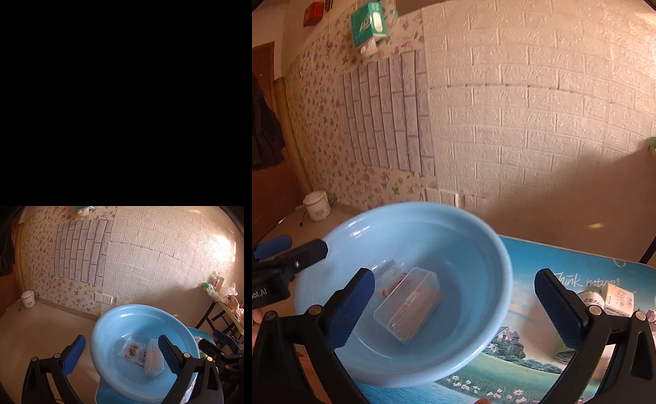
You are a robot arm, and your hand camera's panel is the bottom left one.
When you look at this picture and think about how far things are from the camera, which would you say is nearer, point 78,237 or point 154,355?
point 154,355

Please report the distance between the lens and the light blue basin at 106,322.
around 208mm

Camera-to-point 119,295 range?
around 835mm

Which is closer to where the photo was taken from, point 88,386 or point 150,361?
point 150,361

